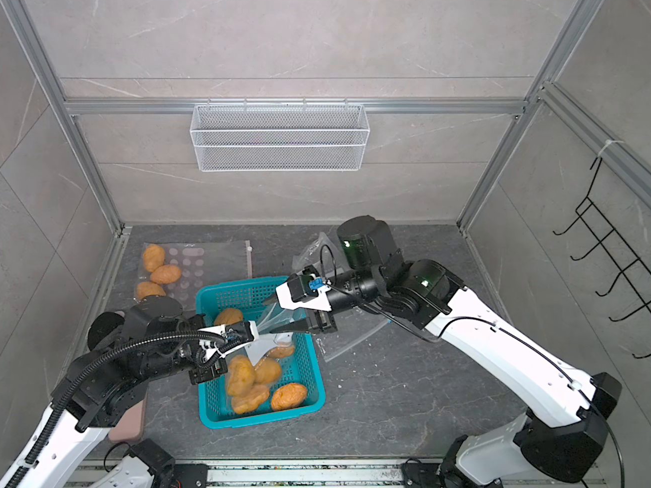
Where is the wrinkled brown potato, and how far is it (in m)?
(154, 254), 1.085 m
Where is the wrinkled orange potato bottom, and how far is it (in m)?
(289, 396), 0.809 m
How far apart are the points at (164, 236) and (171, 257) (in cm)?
11.3
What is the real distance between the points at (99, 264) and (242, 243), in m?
0.48
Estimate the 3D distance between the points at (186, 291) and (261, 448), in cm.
47.0
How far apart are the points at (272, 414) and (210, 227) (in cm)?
67.4
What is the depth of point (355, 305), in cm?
54.6
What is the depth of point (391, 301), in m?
0.48
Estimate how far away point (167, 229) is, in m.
1.23
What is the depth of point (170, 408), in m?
0.85
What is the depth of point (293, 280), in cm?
55.9
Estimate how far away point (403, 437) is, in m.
0.82
